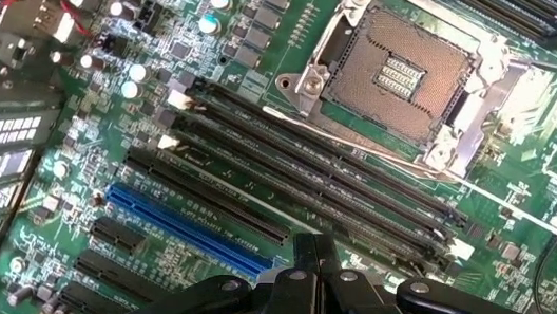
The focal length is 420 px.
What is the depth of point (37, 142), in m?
0.205
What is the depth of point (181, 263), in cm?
21.7
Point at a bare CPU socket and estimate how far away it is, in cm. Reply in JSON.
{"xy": [403, 76], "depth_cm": 19.9}
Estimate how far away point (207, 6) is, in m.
0.201
